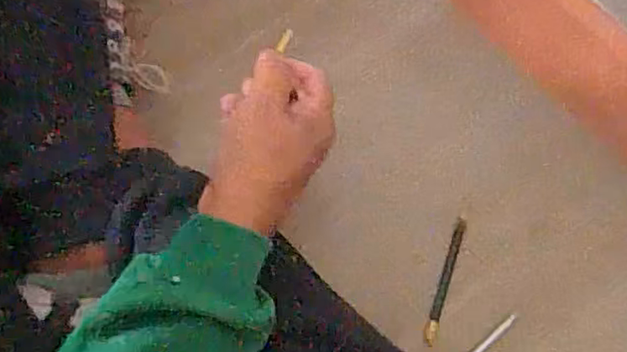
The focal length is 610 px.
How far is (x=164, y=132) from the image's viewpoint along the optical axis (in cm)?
56.5

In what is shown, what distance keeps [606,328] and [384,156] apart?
10.26 inches

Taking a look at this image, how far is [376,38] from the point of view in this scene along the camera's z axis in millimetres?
612

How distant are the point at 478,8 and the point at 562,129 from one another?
0.436ft

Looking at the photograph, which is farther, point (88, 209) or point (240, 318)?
point (88, 209)

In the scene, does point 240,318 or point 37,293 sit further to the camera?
point 37,293

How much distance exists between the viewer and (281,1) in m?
0.639

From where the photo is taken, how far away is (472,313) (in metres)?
0.565

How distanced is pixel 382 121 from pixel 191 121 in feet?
0.622

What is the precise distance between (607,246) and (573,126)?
11.7 cm

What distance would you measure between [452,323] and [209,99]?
31.7 cm

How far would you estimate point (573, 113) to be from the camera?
0.540 meters

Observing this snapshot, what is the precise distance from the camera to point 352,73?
2.034ft

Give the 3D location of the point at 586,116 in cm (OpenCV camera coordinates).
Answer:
(24.2, -5.2, 53.8)

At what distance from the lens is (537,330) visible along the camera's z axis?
1.839 ft

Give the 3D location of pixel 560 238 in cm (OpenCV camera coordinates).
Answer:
(23.0, 5.8, 56.4)

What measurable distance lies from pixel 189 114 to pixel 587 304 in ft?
1.358

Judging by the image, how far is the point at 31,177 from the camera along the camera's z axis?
0.489 metres

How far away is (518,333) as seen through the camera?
1.843ft

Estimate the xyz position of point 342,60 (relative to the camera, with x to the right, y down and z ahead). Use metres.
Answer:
(0.030, -0.118, 0.621)
